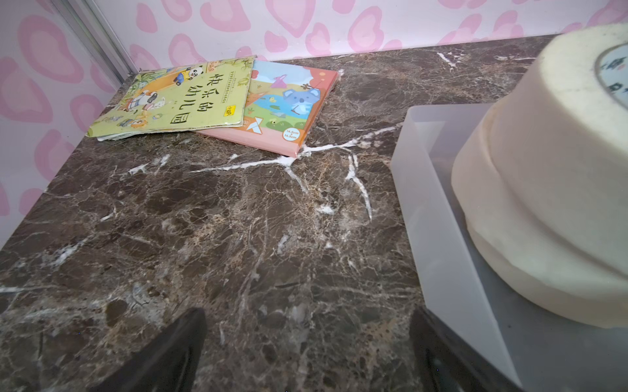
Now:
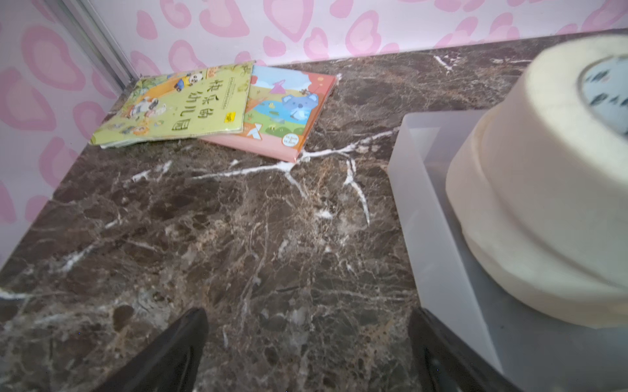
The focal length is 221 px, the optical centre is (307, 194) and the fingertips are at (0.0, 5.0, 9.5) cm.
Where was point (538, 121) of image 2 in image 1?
[555, 105]
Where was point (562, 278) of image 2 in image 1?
[575, 273]
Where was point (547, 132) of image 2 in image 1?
[564, 115]
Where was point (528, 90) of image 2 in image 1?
[542, 74]
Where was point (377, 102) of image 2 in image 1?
[380, 98]
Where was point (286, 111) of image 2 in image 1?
[287, 105]
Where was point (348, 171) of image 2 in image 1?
[350, 167]
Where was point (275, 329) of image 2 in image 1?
[274, 326]
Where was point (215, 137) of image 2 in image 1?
[214, 130]
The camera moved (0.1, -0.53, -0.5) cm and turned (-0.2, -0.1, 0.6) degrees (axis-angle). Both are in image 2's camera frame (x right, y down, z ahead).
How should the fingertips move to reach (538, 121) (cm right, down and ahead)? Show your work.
Same point in image 1: (555, 105)
Lens distortion: small
With the camera's turn undone = (555, 105) rotated by (0.2, 0.1, -0.6) degrees = (555, 101)
Shift in y = 101 − 121 = -20 px
Pixels from centre = 101 − 194 = -93 px
Depth = (focal length × move down − pixels from centre × move ahead) / shift = (221 × (-0.53) − (-93) × (-0.5)) / (-20) = (-117.13 − 46.5) / (-20) = -163.63 / (-20) = 8.2 cm
Right of the camera = (x − centre x) × depth / focal length = (538 − 307) × 8.2 / 221 = 8.6 cm
Down from the camera = (y − centre y) × depth / focal length = (121 − 194) × 8.2 / 221 = -2.7 cm
Offset = (right, down, depth) − fingertips = (8.6, -2.7, 8.2) − (0.0, 5.0, 9.5) = (8.6, -7.7, -1.3) cm
Between the fingers? no
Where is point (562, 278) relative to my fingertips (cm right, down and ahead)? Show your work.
Same point in image 1: (575, 273)
Lens distortion: small
With the camera's turn undone = (575, 273) rotated by (0.2, 0.1, -0.6) degrees = (576, 269)
Shift in x = 576 − 562 = 14 px
Pixels from centre = 576 − 307 = 269 px
Depth = (focal length × move right − pixels from centre × move ahead) / shift = (221 × 0.1 − 269 × (-0.5)) / 14 = (22.1 − (-134.5)) / 14 = 156.6 / 14 = 11.2 cm
Right of the camera ≈ 13.0 cm
Down from the camera ≈ 3.9 cm
Offset = (right, down, depth) − fingertips = (13.0, 3.9, 11.2) − (0.0, 5.0, 9.5) = (13.0, -1.1, 1.7) cm
Between the fingers? no
